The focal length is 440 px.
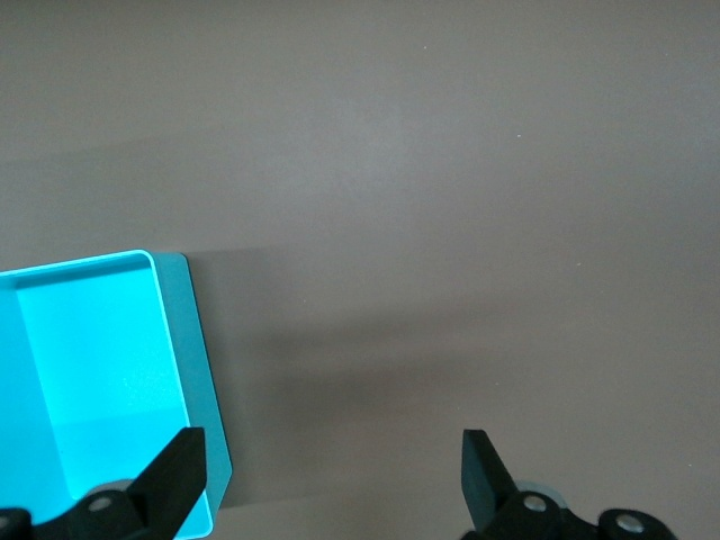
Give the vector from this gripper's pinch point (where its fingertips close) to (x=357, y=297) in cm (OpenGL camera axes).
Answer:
(0.2, 3.4, -38.0)

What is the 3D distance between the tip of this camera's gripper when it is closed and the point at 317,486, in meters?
0.468

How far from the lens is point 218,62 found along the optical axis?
1.677ft

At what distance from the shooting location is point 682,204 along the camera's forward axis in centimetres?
52.8

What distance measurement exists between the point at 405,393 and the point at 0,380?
1.579 feet

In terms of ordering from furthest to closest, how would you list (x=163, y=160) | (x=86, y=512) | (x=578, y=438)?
1. (x=578, y=438)
2. (x=163, y=160)
3. (x=86, y=512)

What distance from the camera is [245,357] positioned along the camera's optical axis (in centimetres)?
55.4

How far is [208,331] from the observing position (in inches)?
21.67

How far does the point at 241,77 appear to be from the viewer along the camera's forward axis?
0.513m

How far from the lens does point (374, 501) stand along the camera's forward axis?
578 mm

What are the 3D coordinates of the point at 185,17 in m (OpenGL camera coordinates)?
(-0.209, 0.301, -0.506)

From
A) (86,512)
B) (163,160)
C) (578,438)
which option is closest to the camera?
(86,512)

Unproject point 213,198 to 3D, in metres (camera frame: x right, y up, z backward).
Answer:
(-0.183, 0.093, -0.530)

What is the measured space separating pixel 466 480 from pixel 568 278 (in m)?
0.459

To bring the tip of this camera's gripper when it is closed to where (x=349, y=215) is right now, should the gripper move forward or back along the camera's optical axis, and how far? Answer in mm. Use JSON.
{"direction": "forward", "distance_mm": 368}

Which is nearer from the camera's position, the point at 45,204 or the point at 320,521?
the point at 45,204

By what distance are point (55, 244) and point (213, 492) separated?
0.358 m

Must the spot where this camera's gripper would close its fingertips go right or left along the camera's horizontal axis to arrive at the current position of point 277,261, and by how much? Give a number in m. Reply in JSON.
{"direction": "left", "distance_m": 0.096}

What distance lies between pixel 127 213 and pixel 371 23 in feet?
1.220

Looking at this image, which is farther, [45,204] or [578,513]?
[578,513]

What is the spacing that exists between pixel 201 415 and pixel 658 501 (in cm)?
60.0

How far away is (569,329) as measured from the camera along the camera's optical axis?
548mm

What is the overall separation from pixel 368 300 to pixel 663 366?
38.7cm

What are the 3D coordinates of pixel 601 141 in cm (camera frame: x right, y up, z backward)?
(28.6, 16.1, -52.0)

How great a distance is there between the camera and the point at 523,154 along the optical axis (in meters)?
0.522

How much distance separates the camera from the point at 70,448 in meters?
0.568

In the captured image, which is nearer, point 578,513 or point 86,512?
point 86,512
